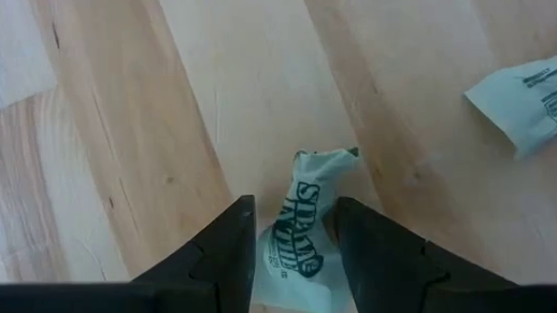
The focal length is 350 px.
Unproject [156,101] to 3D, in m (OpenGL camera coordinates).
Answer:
(-0.040, 0.018, -0.113)

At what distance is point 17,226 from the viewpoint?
119 millimetres

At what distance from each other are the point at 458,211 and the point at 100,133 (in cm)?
11.8

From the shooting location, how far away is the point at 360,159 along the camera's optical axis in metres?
0.109

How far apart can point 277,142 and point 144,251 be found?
0.058 m

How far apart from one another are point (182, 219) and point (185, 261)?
5.2 centimetres

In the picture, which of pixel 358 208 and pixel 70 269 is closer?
pixel 358 208

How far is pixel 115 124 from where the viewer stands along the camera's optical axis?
11.4cm

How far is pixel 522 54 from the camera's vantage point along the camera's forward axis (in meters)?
0.104

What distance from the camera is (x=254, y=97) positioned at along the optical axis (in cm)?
11.1

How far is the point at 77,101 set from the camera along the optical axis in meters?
0.115

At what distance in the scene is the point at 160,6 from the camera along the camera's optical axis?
111 mm

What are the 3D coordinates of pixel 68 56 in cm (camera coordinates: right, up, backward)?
(-7.2, 3.4, -11.4)

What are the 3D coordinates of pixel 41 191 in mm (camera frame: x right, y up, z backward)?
(-83, -12, -118)

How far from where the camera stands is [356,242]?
8.9 centimetres

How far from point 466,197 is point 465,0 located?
5.9 cm

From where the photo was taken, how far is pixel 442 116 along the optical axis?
0.107 meters

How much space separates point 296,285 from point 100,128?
0.082 metres

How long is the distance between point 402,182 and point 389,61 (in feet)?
0.122
